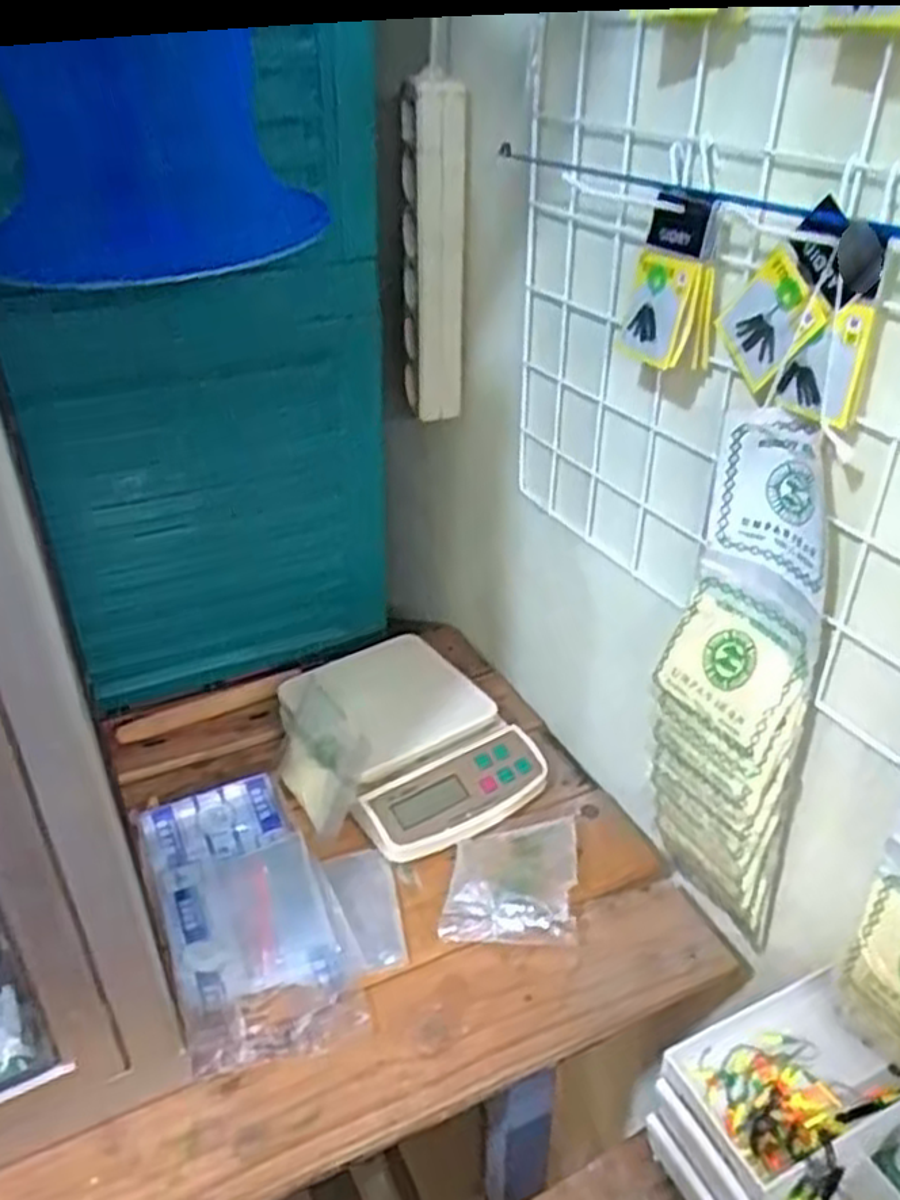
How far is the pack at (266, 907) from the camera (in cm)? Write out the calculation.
Endpoints: (223, 783), (290, 1053)
Actual size ≈ 19.8 cm
Apparent size = √((290 - 223)² + (1053 - 783)²) = 278 px
Focal length ≈ 920 px
Distance from the camera = focal length · actual size / apparent size = 920 · 19.8 / 278 = 65.5 cm
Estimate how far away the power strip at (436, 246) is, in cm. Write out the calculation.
Endpoints: (434, 70), (431, 422)
Actual size ≈ 26.9 cm
Apparent size = √((434 - 431)² + (422 - 70)²) = 352 px
Distance from the camera = focal length · actual size / apparent size = 920 · 26.9 / 352 = 70.3 cm
